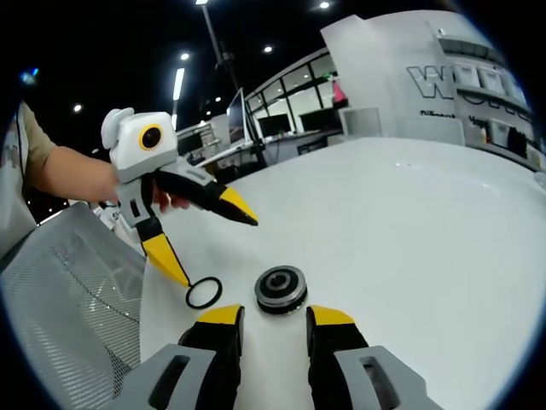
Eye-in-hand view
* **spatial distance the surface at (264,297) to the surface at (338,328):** 0.069 m
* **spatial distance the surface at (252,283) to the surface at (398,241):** 0.160 m
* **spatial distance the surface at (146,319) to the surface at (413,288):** 0.267 m
